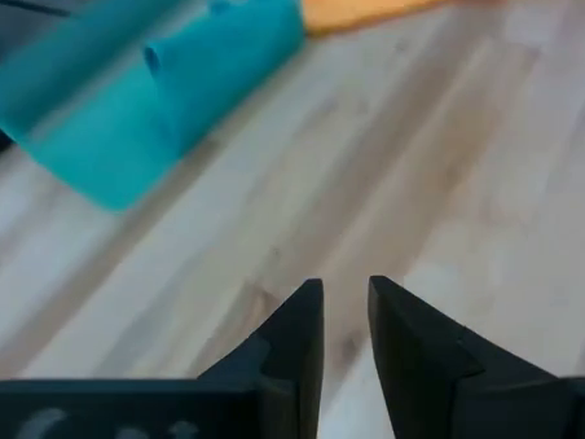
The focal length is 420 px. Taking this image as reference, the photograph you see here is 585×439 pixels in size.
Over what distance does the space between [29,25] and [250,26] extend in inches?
123.19

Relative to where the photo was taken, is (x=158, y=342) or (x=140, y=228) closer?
(x=158, y=342)

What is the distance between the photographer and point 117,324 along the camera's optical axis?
26.1 cm

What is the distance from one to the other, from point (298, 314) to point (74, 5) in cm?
328.4

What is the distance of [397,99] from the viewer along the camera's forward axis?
30.8 centimetres

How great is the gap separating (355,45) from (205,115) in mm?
143

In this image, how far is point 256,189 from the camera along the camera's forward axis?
0.294 meters

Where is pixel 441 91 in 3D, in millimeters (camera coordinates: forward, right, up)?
(300, 108, 93)

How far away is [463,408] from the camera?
0.054m

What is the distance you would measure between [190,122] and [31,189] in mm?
161

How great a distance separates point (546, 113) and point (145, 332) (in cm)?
28.6

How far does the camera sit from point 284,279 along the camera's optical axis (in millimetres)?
247

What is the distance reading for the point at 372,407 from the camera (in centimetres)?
19.3

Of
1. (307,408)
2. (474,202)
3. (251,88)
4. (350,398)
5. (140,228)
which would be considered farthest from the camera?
(251,88)

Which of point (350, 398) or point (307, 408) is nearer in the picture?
point (307, 408)

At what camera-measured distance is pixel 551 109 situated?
26.3 cm

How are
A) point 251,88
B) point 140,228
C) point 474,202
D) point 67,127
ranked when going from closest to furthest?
1. point 474,202
2. point 140,228
3. point 251,88
4. point 67,127

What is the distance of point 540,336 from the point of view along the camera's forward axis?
0.190m

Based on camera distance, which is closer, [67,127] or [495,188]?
[495,188]

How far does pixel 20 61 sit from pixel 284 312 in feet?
1.390

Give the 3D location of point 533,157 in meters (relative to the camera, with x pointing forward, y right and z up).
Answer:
(0.246, 0.145, 0.037)

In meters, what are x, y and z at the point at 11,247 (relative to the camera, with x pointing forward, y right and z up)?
(0.329, -0.219, -0.022)

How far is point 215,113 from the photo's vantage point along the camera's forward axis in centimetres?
33.9
